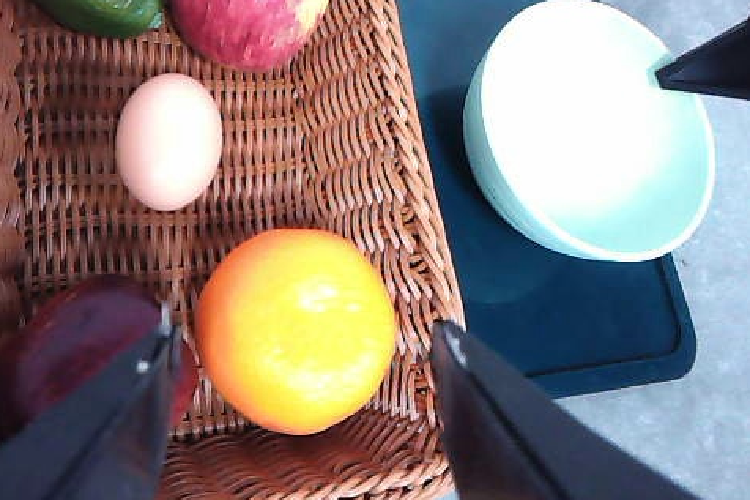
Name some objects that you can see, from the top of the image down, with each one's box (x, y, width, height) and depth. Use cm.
egg: [115, 73, 107, 138]; 28.6 cm
orange fruit: [195, 229, 200, 206]; 25.7 cm

